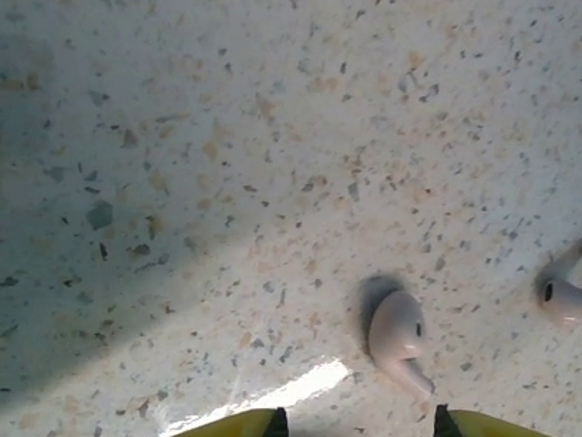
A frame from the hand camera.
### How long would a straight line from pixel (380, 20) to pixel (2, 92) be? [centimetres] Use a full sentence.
The vector from pixel (380, 20) to pixel (2, 92) has a length of 7.6 cm.

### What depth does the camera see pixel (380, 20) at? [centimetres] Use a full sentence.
Pixel (380, 20) is at a depth of 12.4 cm.

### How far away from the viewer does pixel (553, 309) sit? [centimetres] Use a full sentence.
The camera sees pixel (553, 309) at a depth of 16.3 cm.

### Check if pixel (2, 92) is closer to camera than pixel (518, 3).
yes

